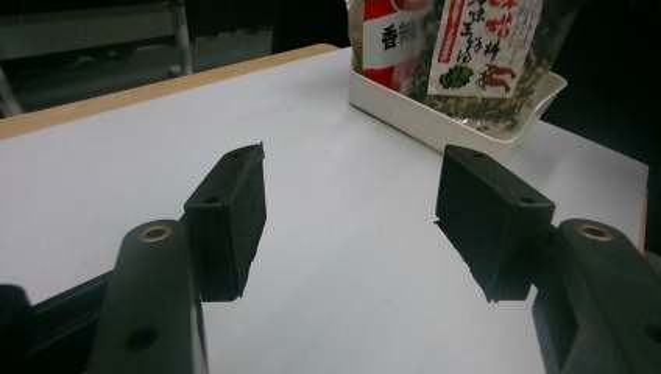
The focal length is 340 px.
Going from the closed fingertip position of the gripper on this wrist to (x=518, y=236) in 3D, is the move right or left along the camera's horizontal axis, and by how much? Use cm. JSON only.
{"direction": "right", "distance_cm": 3.9}

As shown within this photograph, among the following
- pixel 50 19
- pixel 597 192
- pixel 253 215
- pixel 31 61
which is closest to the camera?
pixel 253 215

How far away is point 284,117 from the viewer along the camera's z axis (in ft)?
1.377

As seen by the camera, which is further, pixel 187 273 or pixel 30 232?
pixel 30 232

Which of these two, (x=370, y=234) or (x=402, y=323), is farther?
(x=370, y=234)

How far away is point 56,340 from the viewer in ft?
0.198

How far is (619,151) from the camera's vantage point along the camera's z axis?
0.514m

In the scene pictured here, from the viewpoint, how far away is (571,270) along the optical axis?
65 millimetres

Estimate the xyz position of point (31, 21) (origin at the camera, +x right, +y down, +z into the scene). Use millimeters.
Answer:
(-1135, -632, 1280)

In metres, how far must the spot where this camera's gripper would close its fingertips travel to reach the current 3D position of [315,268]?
0.163

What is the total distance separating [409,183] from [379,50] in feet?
0.542

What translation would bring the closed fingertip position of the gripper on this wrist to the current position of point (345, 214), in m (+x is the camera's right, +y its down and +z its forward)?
(0.008, 0.029, 0.198)

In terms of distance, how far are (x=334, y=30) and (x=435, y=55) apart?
109.7 cm

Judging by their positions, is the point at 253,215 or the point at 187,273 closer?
the point at 187,273

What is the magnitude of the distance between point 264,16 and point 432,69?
2503mm

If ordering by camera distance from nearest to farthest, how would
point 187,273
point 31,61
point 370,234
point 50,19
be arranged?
point 187,273
point 370,234
point 50,19
point 31,61

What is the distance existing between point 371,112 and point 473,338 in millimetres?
298

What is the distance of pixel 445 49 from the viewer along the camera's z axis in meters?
0.375

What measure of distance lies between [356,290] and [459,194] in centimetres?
16.6

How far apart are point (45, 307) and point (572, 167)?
525 millimetres

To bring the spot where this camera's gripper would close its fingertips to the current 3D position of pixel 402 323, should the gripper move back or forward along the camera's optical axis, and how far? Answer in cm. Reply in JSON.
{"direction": "forward", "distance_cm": 12.5}

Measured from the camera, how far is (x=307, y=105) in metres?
0.456

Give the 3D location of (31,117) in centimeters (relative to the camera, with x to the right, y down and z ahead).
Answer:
(-33.3, -7.8, 37.4)

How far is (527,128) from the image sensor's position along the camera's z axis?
0.398 m

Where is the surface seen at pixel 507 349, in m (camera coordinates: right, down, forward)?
(0.121, 0.111, 0.230)

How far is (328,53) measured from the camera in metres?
0.626

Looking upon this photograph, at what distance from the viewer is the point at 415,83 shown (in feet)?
1.320
